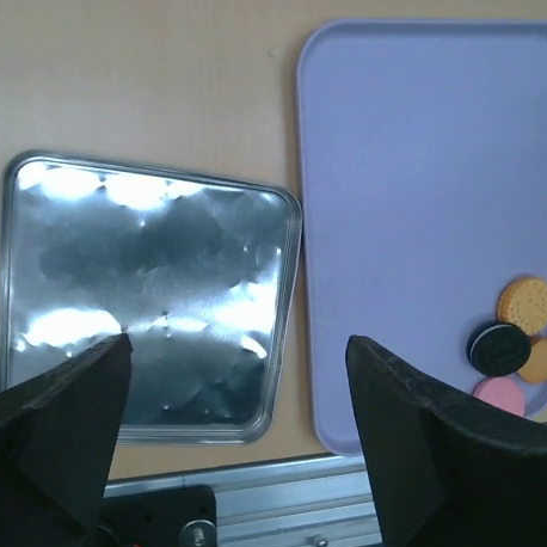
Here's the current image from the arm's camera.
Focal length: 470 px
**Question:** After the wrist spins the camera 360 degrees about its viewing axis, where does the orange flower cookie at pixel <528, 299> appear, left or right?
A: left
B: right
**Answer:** B

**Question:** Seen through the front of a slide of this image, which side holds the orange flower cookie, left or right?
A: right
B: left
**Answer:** A

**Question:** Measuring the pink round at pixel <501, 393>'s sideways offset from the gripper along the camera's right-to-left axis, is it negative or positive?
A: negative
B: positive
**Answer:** A

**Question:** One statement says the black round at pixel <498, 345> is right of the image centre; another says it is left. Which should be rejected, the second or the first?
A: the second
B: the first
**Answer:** A

